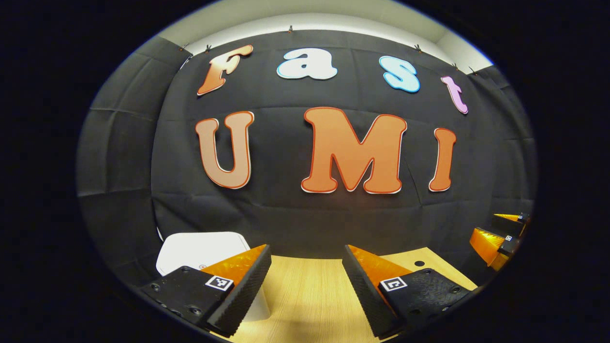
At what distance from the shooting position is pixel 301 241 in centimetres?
50.8

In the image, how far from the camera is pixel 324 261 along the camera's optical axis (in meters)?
0.498

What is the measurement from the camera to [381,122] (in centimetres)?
40.3

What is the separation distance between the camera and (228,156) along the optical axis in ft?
1.568

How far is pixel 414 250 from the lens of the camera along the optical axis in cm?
47.6

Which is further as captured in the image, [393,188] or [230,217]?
[230,217]

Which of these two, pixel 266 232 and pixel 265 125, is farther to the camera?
pixel 266 232

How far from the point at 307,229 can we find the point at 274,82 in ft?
1.904

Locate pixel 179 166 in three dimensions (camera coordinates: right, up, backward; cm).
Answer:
(-49.0, 2.4, -45.8)

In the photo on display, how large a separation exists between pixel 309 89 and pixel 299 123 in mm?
136

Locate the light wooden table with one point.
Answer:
(310, 298)

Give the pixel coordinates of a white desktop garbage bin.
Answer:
(200,249)

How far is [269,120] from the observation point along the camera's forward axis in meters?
0.451

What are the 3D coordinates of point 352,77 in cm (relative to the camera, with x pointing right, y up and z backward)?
(15.5, 35.0, -40.3)

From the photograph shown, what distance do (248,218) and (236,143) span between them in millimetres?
303

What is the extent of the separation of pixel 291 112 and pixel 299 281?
0.625m

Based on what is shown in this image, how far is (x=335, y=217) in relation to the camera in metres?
0.475

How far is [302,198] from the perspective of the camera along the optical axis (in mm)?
474
